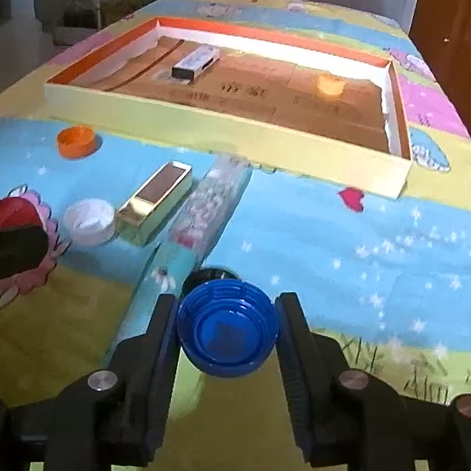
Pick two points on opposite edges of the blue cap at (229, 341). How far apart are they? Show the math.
Physical size ≈ 2.9 cm
Opposite edges: (222, 278), (234, 377)
Apparent size = √((234 − 222)² + (377 − 278)²) = 100 px
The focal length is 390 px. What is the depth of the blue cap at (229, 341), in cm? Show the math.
Depth = focal length × physical size ÷ apparent size = 390 × 2.9 ÷ 100 = 11.3 cm
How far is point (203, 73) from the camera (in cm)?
40.2
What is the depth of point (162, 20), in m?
0.464
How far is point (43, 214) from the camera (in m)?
0.233
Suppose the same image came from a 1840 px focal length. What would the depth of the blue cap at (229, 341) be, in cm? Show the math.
Depth = focal length × physical size ÷ apparent size = 1840 × 2.9 ÷ 100 = 53.4 cm
